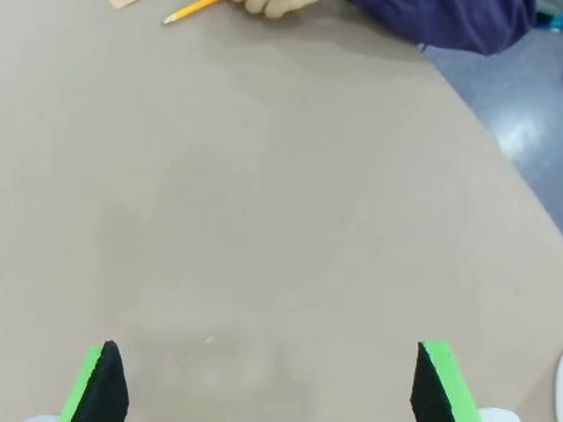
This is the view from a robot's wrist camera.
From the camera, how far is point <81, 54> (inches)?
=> About 18.4in
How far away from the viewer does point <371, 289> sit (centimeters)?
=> About 45.1cm
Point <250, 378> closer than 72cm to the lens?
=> Yes
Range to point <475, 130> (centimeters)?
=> About 53.0cm
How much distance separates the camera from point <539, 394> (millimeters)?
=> About 451mm
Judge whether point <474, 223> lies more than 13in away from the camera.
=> Yes
